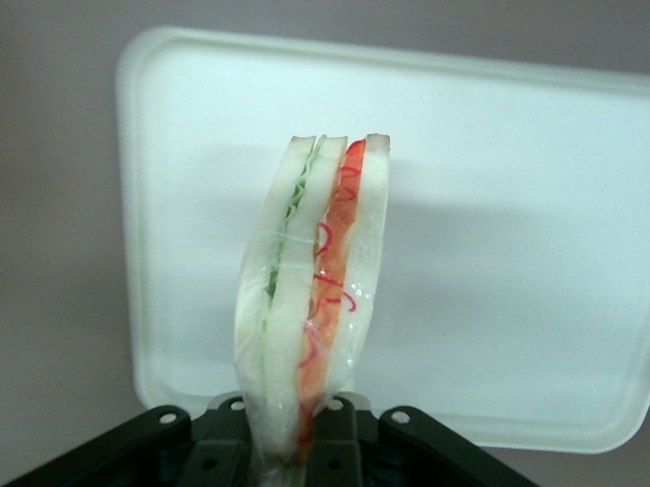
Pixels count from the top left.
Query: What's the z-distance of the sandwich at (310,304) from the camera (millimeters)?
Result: approx. 121 mm
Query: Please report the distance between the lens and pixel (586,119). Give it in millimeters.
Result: approx. 243 mm
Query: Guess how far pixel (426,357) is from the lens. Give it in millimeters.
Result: approx. 292 mm
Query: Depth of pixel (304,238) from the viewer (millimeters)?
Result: approx. 134 mm
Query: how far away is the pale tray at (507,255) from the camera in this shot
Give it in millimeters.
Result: approx. 269 mm
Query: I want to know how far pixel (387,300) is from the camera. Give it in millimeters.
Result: approx. 279 mm
